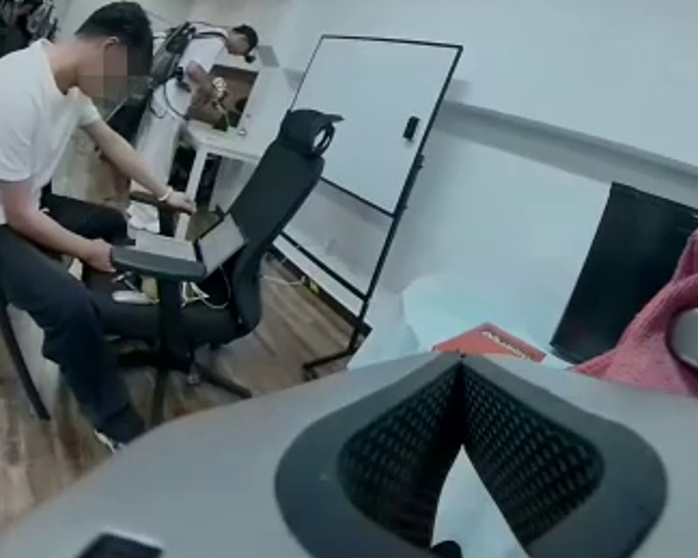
Prompt: Is point (296, 57) in excess of 2 meters from the lens?
Response: Yes.

Prompt: Looking at this photo, what's the depth of point (186, 395)? Report lengths in m. Leave out the unit.
Response: 1.25

Prompt: What's the camera depth reading for point (505, 268)? Report lengths in m. Leave out the unit.
Response: 1.43

Prompt: How much distance separates the camera from point (518, 216)? Report lengths in m. Leave out the unit.
Response: 1.37

Prompt: Quick check: how far is point (518, 216) from point (505, 268)? Report lengths in m. Leave out the unit.
Response: 0.26

Prompt: Need depth of point (171, 272) from the camera. Report lengths in m. Leave out the unit.
Response: 0.82

Prompt: What's the depth to point (410, 182)? Report lengths in m. Leave out the unit.
Response: 1.46

